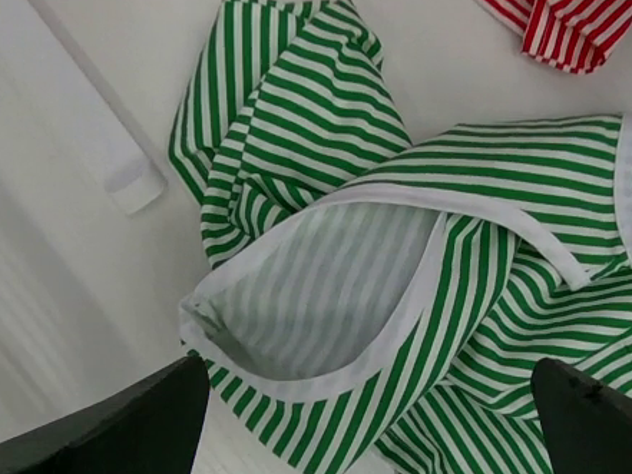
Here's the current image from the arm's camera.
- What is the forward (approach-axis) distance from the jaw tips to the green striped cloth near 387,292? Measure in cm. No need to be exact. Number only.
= 10
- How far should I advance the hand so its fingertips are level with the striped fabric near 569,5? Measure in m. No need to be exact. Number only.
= 0.27
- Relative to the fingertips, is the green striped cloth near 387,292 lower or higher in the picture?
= higher
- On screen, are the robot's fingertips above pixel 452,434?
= yes
